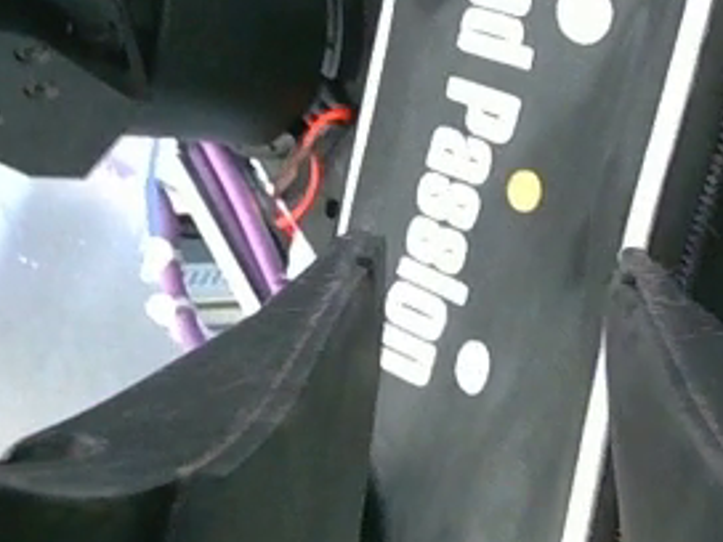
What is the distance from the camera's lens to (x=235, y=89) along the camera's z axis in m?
0.27

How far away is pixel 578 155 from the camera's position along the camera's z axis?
186 millimetres

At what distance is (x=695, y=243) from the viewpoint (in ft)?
0.55

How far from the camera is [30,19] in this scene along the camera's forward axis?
0.701ft

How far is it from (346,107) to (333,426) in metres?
0.18

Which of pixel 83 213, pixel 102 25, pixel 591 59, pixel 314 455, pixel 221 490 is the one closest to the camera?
pixel 221 490

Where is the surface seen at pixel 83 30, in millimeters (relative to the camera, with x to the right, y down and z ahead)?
(-58, -51, 224)

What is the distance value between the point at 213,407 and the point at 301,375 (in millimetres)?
10

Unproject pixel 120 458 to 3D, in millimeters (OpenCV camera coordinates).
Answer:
(-16, 13, 78)

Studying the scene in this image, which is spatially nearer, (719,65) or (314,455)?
(314,455)

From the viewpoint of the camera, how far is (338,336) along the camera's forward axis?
0.11m

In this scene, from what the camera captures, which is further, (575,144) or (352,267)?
(575,144)

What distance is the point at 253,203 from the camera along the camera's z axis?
0.34m

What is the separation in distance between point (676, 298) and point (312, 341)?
4.2 centimetres

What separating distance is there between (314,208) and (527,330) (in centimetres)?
11.2

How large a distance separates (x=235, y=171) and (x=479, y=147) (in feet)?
0.52

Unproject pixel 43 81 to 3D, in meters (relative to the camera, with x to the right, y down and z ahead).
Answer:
(-0.067, -0.041, 0.228)

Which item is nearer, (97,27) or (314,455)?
(314,455)

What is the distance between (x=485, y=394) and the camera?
0.21 m

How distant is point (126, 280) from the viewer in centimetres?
40.1

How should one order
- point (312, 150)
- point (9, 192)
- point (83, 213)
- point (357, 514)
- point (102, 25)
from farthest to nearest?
point (9, 192) > point (83, 213) > point (312, 150) > point (102, 25) > point (357, 514)

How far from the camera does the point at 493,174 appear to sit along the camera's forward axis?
20.5 centimetres

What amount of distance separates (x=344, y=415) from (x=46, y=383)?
0.35m
